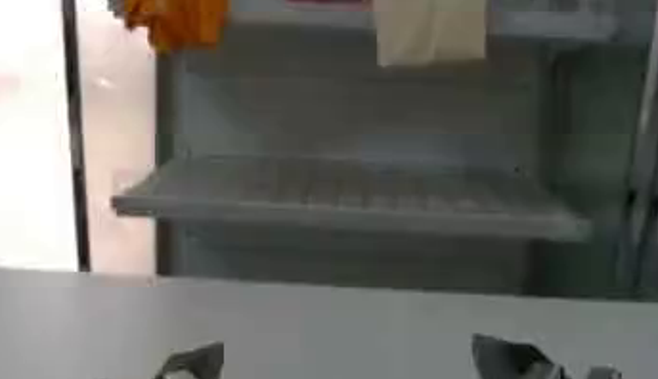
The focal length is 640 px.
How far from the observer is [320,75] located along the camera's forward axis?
4.922ft

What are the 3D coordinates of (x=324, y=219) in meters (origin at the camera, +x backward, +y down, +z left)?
(-1.191, 0.057, 0.009)

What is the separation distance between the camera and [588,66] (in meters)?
1.34

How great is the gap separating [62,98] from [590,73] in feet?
4.52

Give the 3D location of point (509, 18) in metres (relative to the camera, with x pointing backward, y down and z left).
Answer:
(-1.120, -0.299, -0.317)

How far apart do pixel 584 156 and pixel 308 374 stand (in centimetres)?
102.1

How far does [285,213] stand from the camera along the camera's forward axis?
119.4 centimetres

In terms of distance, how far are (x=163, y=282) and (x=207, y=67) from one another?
95.6 centimetres

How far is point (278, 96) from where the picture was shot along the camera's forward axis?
1.52 m

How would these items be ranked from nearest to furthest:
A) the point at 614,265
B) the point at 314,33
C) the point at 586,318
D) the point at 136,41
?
1. the point at 586,318
2. the point at 614,265
3. the point at 314,33
4. the point at 136,41

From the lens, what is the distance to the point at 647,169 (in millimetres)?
1035

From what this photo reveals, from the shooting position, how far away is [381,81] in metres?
1.49

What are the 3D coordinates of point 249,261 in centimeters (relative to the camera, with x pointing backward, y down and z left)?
(-159.1, 18.1, 19.9)

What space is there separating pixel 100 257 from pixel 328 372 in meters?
1.47

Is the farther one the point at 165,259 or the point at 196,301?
the point at 165,259

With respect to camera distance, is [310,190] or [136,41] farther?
[136,41]

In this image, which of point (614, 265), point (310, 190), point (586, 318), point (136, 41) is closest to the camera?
point (586, 318)

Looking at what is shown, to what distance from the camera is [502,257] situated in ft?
5.06

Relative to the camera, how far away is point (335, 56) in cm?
148.7

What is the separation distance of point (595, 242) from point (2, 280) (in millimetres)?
1006

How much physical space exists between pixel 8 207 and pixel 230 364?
1.66m

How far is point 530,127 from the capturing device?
4.922 ft
